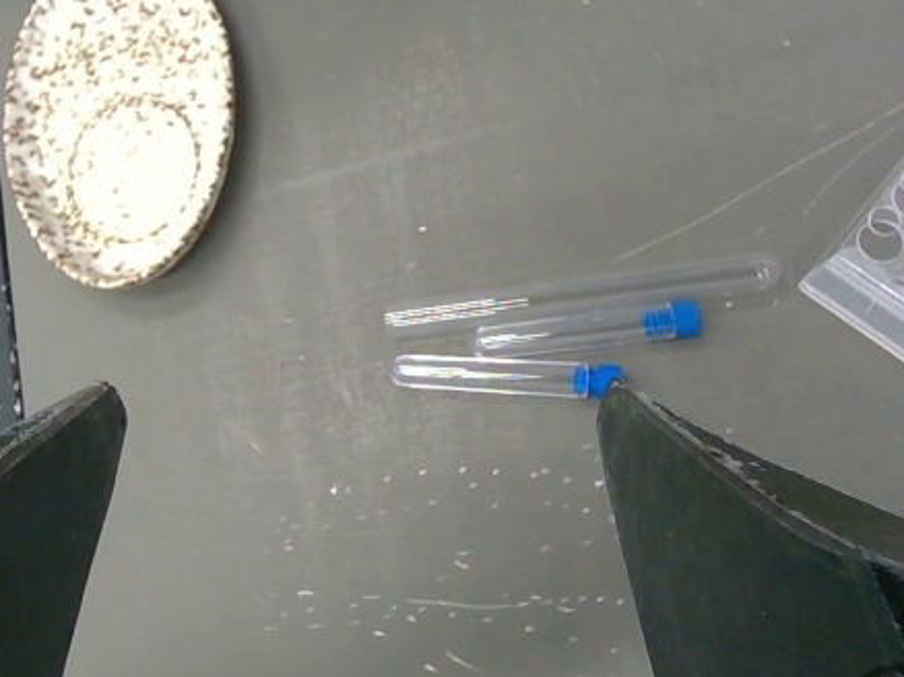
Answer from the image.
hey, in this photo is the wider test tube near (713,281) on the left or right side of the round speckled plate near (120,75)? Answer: right
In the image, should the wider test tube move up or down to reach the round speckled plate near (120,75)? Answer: up
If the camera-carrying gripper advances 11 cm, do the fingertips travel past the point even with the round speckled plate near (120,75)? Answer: no
